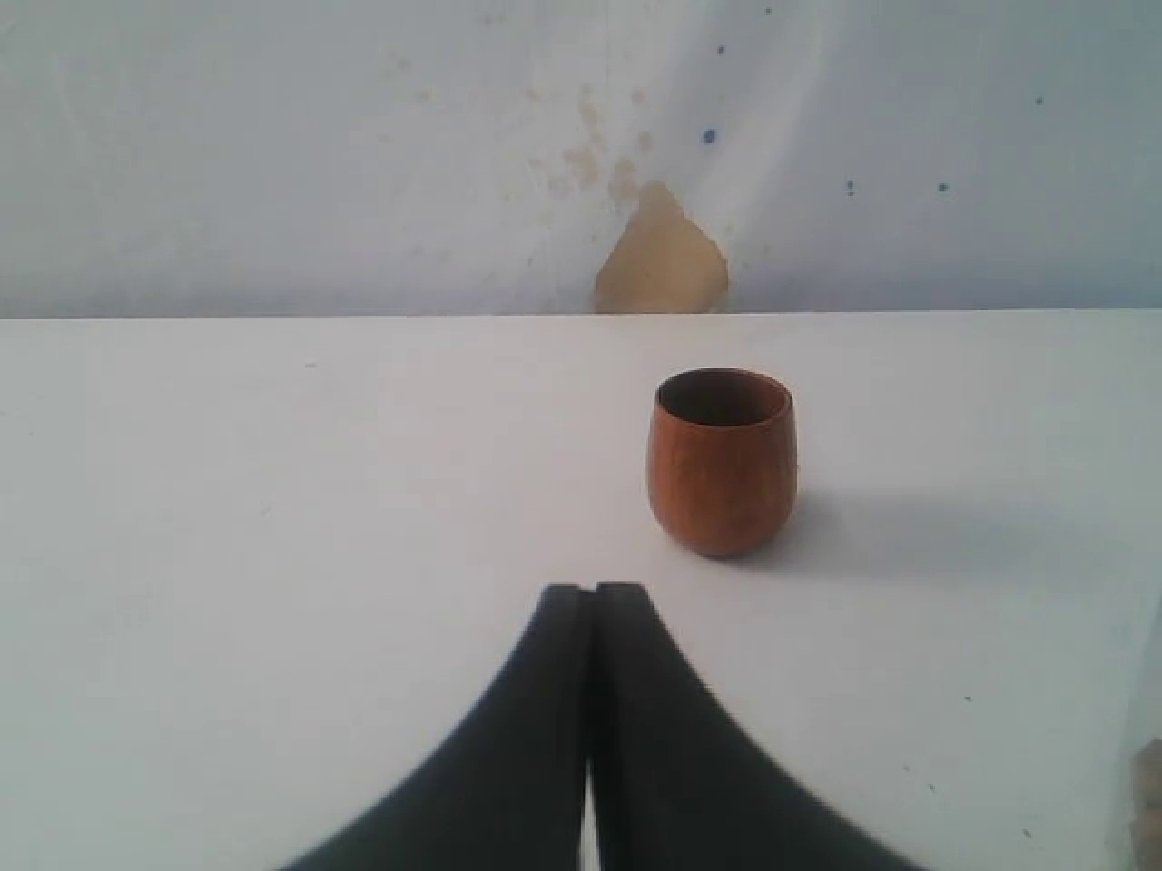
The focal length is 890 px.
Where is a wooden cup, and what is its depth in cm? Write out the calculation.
Location: (721, 458)
Opposite edges: (721, 369), (721, 557)
Size in pixels = 557 - 369 = 188 px
Physical size ≈ 9.5 cm
Depth = focal length · physical size / size in pixels = 890 · 9.5 / 188 = 45.0 cm
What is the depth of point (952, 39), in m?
0.662
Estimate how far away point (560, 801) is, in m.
0.069
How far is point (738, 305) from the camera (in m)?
0.757
